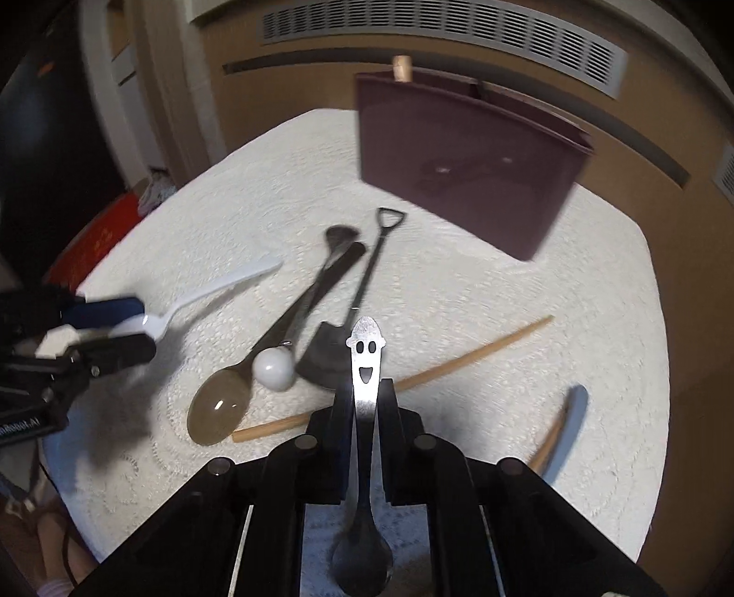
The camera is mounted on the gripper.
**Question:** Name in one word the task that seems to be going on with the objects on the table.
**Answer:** Sorting

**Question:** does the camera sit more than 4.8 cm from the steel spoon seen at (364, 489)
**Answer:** Yes.

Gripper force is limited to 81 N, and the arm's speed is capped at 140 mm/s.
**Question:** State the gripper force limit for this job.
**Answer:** The gripper force limit is 81 N.

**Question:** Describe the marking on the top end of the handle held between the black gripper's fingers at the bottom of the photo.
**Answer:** It has a simple face with two eyes and an open mouth.

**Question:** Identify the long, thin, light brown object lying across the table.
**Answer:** It is a thin wooden stick.

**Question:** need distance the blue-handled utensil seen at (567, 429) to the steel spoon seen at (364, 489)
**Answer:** 11.9 cm.

